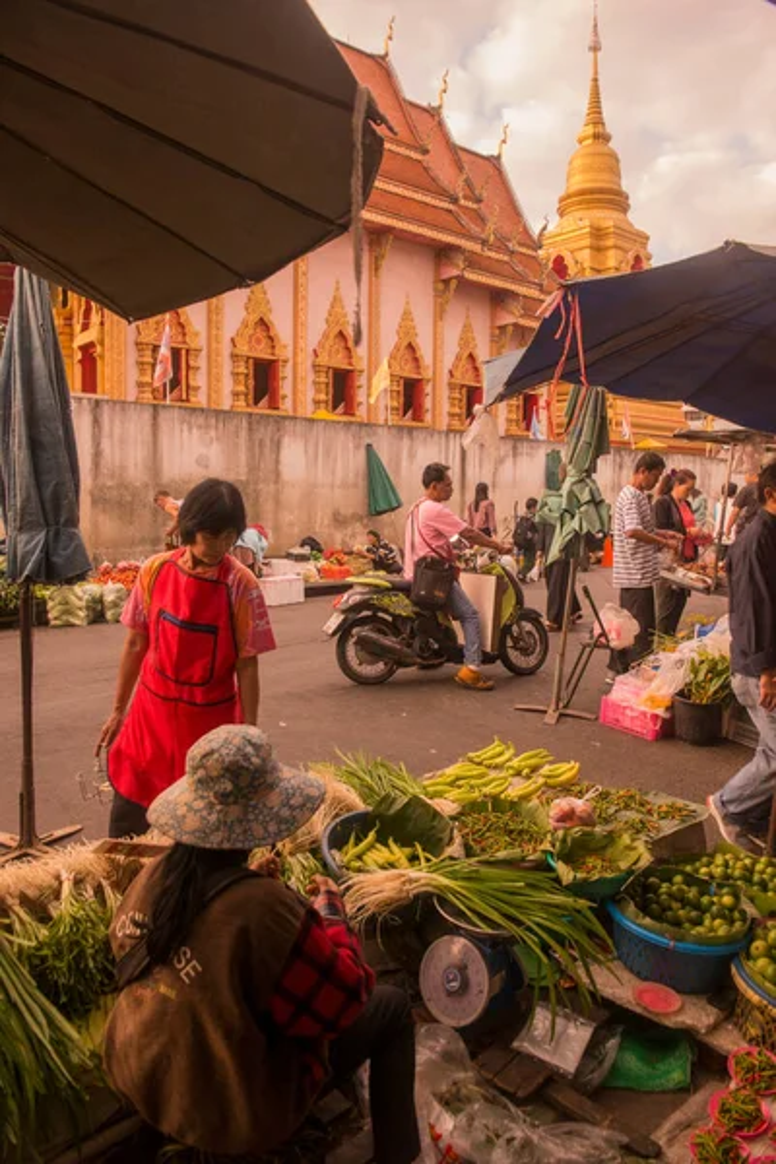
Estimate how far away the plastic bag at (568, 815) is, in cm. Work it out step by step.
Edge pixels: (548, 813), (594, 813)
True span ≈ 17.8 cm
Apparent span = 594 − 548 = 46 px
Focal length ≈ 810 px
Distance = focal length × true span ÷ apparent span = 810 × 17.8 ÷ 46 = 313.4 cm
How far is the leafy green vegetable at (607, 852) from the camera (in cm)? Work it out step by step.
Edge pixels: (552, 860), (648, 844)
True span ≈ 34.8 cm
Apparent span = √((648 − 552)² + (860 − 844)²) = 97 px
Distance = focal length × true span ÷ apparent span = 810 × 34.8 ÷ 97 = 290.6 cm
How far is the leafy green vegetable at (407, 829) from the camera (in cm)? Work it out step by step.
Edge pixels: (370, 812), (453, 832)
True span ≈ 32.0 cm
Apparent span = √((453 − 370)² + (832 − 812)²) = 85 px
Distance = focal length × true span ÷ apparent span = 810 × 32.0 ÷ 85 = 304.9 cm
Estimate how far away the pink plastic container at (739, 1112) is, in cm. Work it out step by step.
Edge pixels: (710, 1115), (768, 1115)
True span ≈ 15.5 cm
Apparent span = 768 − 710 = 58 px
Distance = focal length × true span ÷ apparent span = 810 × 15.5 ÷ 58 = 216.5 cm
